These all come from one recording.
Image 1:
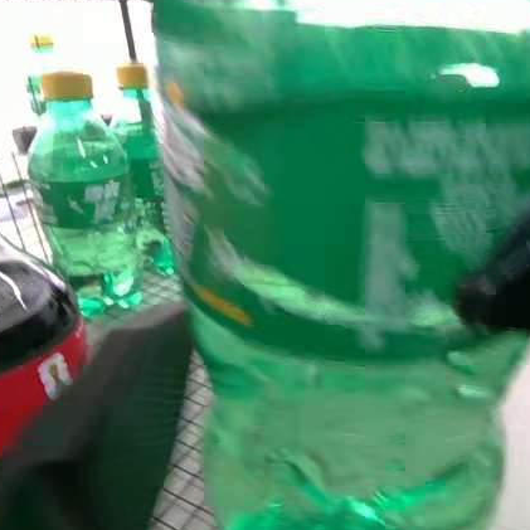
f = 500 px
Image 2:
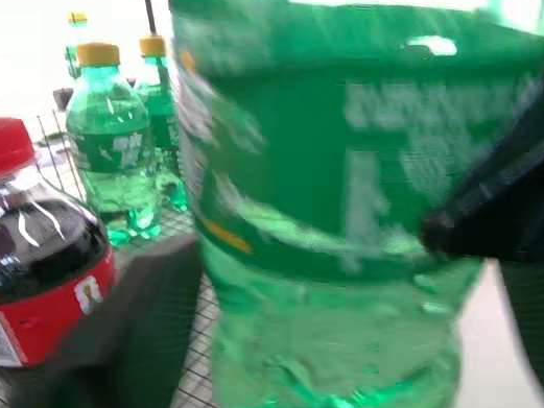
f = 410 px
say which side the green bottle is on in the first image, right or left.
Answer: left
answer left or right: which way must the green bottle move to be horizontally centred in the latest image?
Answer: right
